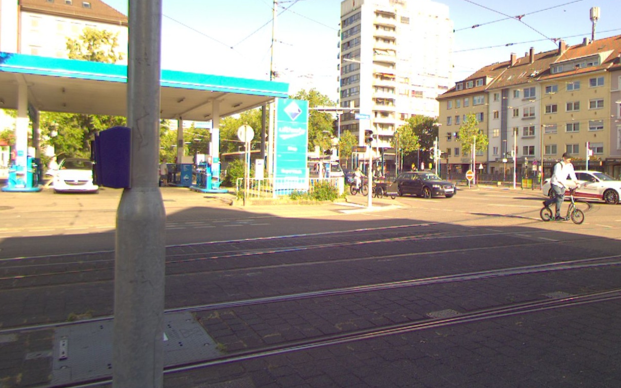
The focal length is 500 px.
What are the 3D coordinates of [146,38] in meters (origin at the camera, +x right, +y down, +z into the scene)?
(-0.55, -0.51, 1.75)

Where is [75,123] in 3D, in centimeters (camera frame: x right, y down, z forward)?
(-2320, -684, 5228)

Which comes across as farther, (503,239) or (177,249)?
(503,239)

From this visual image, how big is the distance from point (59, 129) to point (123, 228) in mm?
39698

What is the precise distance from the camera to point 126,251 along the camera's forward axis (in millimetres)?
8015

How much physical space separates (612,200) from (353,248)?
57.6 ft

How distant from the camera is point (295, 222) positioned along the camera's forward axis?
1230 cm

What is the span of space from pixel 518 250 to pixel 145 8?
7.62 meters

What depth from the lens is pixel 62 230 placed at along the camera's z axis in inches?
444

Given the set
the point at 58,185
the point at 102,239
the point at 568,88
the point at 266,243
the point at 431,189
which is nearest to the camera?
the point at 266,243

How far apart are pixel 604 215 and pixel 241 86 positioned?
1596cm

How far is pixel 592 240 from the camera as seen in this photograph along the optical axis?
9.17 m

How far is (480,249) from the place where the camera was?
8.21m

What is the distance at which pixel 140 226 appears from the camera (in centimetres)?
1191

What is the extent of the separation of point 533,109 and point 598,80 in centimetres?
1057

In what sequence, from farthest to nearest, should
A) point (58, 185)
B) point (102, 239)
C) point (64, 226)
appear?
point (58, 185) → point (64, 226) → point (102, 239)

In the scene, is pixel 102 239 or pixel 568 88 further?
pixel 568 88

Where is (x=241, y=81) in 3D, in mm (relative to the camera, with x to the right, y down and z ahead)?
(-3125, -4988, 23290)

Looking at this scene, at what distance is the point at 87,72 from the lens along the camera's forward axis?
67.8ft

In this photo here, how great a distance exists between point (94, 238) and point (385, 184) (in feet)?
58.1

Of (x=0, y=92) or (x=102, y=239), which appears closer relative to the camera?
(x=102, y=239)

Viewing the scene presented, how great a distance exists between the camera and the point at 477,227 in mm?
10994

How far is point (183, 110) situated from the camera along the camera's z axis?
113 ft
